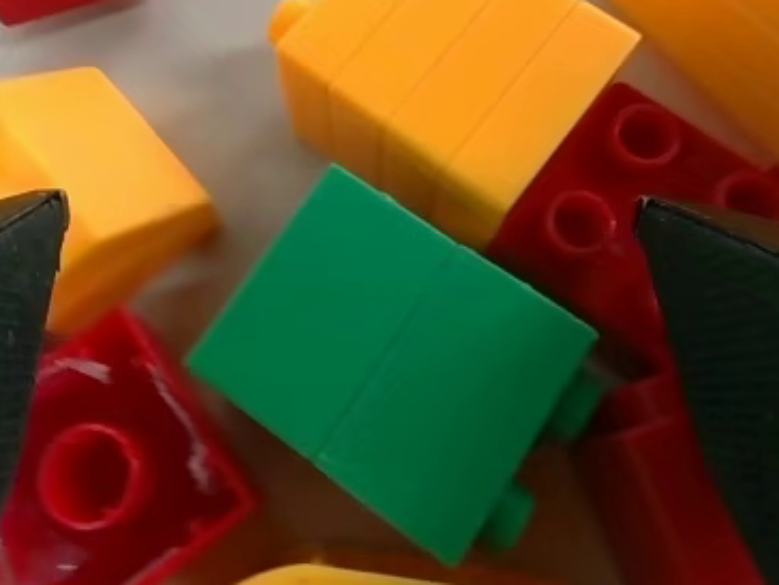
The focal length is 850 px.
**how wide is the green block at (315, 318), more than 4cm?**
no

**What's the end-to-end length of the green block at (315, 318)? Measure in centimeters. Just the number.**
3.1

